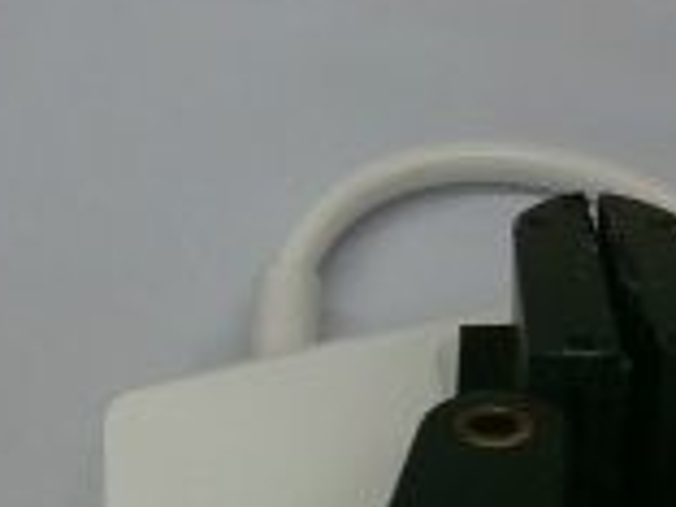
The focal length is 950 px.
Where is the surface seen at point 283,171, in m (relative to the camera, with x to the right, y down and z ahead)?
(-0.009, -0.015, 0.171)

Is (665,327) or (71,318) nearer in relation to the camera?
(665,327)

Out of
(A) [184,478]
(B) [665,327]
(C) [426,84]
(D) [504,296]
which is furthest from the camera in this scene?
(C) [426,84]

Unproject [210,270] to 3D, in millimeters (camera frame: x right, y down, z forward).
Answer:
(-20, 3, 162)

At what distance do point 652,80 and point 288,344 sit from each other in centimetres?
8.5

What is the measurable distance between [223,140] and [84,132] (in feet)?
0.086

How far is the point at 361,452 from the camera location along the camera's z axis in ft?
0.371

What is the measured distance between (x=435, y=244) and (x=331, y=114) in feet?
0.116

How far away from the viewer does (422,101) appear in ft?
0.575

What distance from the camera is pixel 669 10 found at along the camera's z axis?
178 mm

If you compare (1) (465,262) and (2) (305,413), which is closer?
(2) (305,413)

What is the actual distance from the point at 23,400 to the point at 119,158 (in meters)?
0.047

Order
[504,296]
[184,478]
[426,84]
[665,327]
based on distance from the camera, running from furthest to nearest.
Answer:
[426,84] > [504,296] > [184,478] > [665,327]

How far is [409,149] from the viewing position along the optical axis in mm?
163

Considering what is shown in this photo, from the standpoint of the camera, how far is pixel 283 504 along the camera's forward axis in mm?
111

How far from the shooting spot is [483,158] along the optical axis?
16.0 centimetres

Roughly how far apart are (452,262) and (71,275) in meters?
0.063

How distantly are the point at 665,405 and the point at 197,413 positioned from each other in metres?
0.065

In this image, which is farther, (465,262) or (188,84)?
(188,84)

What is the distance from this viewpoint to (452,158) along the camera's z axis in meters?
0.160

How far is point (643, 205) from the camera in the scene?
101mm

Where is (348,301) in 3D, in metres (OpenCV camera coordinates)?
(0.002, 0.008, 0.155)

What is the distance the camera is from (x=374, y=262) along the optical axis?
6.21 inches
